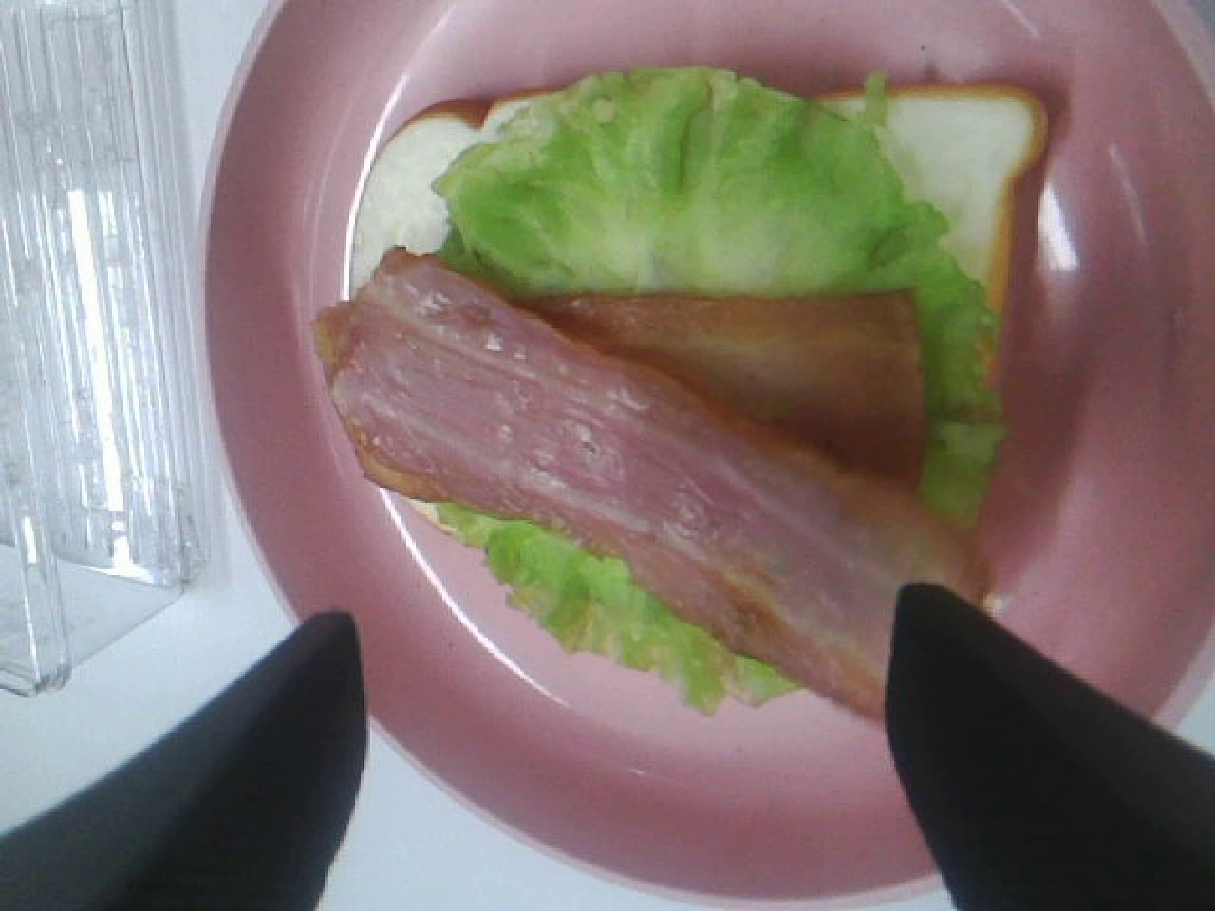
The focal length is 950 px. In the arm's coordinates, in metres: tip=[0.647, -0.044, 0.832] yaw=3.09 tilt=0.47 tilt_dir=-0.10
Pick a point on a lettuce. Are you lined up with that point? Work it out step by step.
Lettuce: pixel (693, 179)
Going straight down, the gripper lands at: (735, 516)
Gap right in the image ≈ -0.016 m
Gap up in the image ≈ 0.054 m
Image right, in the arm's axes = (cos(yaw), sin(yaw)) = (cos(3.09), sin(3.09)) = (-0.999, 0.052)
Image up, in the arm's axes = (-sin(yaw), cos(yaw)) = (-0.052, -0.999)
Move = gap right × image right + gap up × image up = -0.016 × (-0.999, 0.052) + 0.054 × (-0.052, -0.999) = (0.013, -0.055) m
Target = tip + move = (0.647, -0.044) + (0.013, -0.055) = (0.660, -0.099) m
Length of the move = √(0.013² + (-0.055)²) = 0.057 m
Lined up (within 0.02 m)? 0.057 ≥ 0.02, so no
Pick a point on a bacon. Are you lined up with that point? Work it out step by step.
Bacon: pixel (475, 407)
Going straight down, the gripper lands at: (735, 516)
Gap right in the image ≈ -0.053 m
Gap up in the image ≈ 0.011 m
Image right, in the arm's axes = (cos(yaw), sin(yaw)) = (cos(3.09), sin(3.09)) = (-0.999, 0.052)
Image up, in the arm's axes = (-sin(yaw), cos(yaw)) = (-0.052, -0.999)
Move = gap right × image right + gap up × image up = -0.053 × (-0.999, 0.052) + 0.011 × (-0.052, -0.999) = (0.052, -0.014) m
Target = tip + move = (0.647, -0.044) + (0.052, -0.014) = (0.699, -0.058) m
Length of the move = √(0.052² + (-0.014)²) = 0.054 m
Lined up (within 0.02 m)? 0.054 ≥ 0.02, so no
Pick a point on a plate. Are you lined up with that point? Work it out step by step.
Plate: pixel (773, 801)
Going straight down, the gripper lands at: (735, 516)
Gap right in the image ≈ 0.007 m
Gap up in the image ≈ -0.072 m
Image right, in the arm's axes = (cos(yaw), sin(yaw)) = (cos(3.09), sin(3.09)) = (-0.999, 0.052)
Image up, in the arm's axes = (-sin(yaw), cos(yaw)) = (-0.052, -0.999)
Move = gap right × image right + gap up × image up = 0.007 × (-0.999, 0.052) + (-0.072) × (-0.052, -0.999) = (-0.003, 0.072) m
Target = tip + move = (0.647, -0.044) + (-0.003, 0.072) = (0.644, 0.028) m
Length of the move = √((-0.003)² + 0.072²) = 0.072 m
Lined up (within 0.02 m)? 0.072 ≥ 0.02, so no
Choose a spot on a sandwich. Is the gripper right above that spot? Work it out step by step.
Sandwich: pixel (593, 257)
Going straight down, the gripper lands at: (735, 516)
Gap right in the image ≈ -0.034 m
Gap up in the image ≈ 0.039 m
Image right, in the arm's axes = (cos(yaw), sin(yaw)) = (cos(3.09), sin(3.09)) = (-0.999, 0.052)
Image up, in the arm's axes = (-sin(yaw), cos(yaw)) = (-0.052, -0.999)
Move = gap right × image right + gap up × image up = -0.034 × (-0.999, 0.052) + 0.039 × (-0.052, -0.999) = (0.032, -0.041) m
Target = tip + move = (0.647, -0.044) + (0.032, -0.041) = (0.679, -0.085) m
Length of the move = √(0.032² + (-0.041)²) = 0.052 m
Lined up (within 0.02 m)? 0.052 ≥ 0.02, so no
